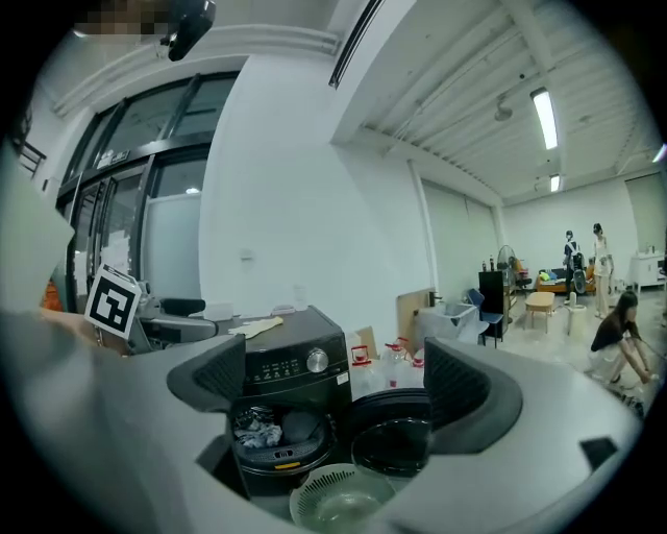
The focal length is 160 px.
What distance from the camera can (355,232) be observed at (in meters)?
1.43

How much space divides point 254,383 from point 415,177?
8.062 feet

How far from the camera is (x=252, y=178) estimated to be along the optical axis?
3.790 ft

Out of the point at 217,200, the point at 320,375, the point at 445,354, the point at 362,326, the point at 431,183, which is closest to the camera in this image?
the point at 445,354

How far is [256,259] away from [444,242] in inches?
98.54

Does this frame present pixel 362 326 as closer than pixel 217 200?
No

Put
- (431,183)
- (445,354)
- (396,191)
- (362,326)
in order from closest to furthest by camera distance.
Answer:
(445,354) → (362,326) → (396,191) → (431,183)

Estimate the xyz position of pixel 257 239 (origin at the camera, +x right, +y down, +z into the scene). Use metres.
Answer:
(-0.588, -0.191, 1.148)

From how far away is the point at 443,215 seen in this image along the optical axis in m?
2.20

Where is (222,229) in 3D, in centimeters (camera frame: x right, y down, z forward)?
(-85.9, -26.2, 105.6)

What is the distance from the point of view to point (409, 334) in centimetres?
152.3

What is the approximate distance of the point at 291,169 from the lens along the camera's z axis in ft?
4.18

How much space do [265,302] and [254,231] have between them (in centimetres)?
56.6

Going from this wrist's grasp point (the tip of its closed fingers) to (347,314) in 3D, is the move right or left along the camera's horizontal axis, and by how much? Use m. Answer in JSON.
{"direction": "right", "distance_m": 0.131}

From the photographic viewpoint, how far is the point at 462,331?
1104mm

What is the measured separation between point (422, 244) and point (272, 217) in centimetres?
166.7

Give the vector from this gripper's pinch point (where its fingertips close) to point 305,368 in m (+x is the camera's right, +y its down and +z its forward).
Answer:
(-0.073, 0.252, 0.297)

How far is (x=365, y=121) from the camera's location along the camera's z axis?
140.0cm

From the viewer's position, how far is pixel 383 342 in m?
1.43

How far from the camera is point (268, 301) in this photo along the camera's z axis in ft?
3.73

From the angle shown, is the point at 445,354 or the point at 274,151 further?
the point at 274,151

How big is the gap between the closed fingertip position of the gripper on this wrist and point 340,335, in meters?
0.40

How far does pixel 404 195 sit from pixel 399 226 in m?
0.45

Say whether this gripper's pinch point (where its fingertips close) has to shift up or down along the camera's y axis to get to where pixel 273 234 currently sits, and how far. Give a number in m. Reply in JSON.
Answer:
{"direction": "up", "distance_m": 0.289}

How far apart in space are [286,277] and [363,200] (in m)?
1.04

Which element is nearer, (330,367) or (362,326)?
(330,367)

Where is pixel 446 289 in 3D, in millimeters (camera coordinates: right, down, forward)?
(1665, 377, 2007)
